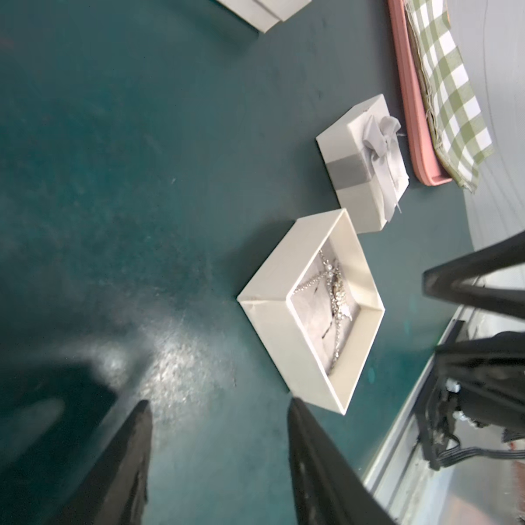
For the fingers to line up with the white ribboned box at (324, 389), the hand should shift 5.2 cm right.
Only counting the approach direction, the white ribboned box at (324, 389) is forward of the fingertip plane by 4.0 cm.
